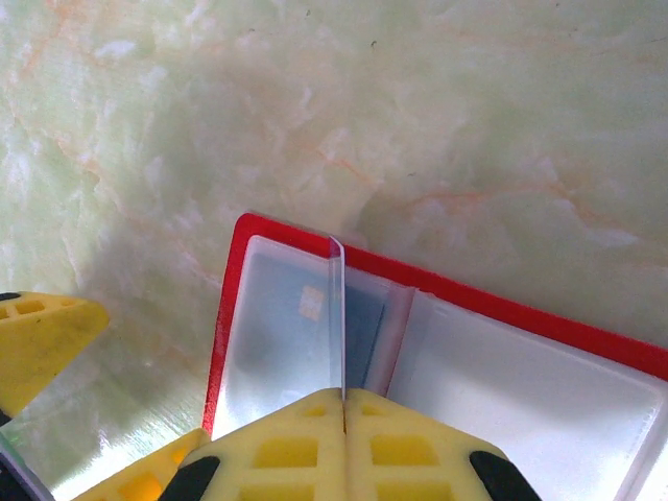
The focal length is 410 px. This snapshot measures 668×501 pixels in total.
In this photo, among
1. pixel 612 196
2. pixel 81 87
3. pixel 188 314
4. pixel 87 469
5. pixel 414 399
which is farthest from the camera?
pixel 87 469

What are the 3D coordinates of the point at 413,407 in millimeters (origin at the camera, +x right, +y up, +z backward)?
(24, -49, -126)

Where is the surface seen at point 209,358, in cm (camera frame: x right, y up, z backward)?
(-5.6, -4.7, -17.7)

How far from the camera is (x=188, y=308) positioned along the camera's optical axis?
0.180 m

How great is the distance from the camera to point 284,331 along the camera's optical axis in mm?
144

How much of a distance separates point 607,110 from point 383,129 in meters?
0.060

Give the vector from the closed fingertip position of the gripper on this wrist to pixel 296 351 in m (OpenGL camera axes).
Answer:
(-0.016, 0.002, -0.049)

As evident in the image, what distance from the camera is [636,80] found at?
0.098 metres

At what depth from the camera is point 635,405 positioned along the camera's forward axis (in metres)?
0.097

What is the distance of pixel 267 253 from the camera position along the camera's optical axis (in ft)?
0.474

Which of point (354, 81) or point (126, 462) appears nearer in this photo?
point (354, 81)

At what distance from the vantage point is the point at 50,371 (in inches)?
7.57

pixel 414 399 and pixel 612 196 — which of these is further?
pixel 414 399

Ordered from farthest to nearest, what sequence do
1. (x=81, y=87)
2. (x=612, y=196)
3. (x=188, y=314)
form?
(x=81, y=87)
(x=188, y=314)
(x=612, y=196)

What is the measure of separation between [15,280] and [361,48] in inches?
10.23

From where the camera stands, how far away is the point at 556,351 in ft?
0.344

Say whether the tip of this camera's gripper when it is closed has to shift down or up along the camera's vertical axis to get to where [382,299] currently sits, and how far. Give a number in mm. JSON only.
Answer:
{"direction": "up", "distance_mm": 22}

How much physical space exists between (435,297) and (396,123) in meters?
0.055

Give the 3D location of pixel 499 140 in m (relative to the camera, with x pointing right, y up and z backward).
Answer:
(0.046, 0.031, -0.114)

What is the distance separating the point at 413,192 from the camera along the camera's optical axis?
12.7 centimetres

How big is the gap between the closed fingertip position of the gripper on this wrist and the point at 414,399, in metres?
0.040

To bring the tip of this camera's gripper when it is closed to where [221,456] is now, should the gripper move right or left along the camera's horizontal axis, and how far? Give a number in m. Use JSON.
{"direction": "left", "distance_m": 0.020}

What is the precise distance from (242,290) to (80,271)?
122 millimetres

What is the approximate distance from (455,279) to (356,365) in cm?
4.2

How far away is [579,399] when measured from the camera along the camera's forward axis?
103 millimetres

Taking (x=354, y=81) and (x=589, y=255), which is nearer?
(x=589, y=255)

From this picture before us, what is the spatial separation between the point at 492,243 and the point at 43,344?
197mm
